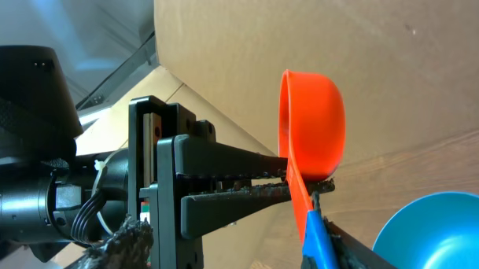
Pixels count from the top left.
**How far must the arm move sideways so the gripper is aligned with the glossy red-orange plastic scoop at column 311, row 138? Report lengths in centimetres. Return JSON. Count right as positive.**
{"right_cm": 3.4}

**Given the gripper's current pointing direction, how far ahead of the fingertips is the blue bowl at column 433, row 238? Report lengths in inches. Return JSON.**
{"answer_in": 7.1}

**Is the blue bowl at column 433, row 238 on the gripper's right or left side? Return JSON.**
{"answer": "right"}

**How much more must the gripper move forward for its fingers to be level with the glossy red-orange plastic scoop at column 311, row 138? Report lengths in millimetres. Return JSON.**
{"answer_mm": 36}

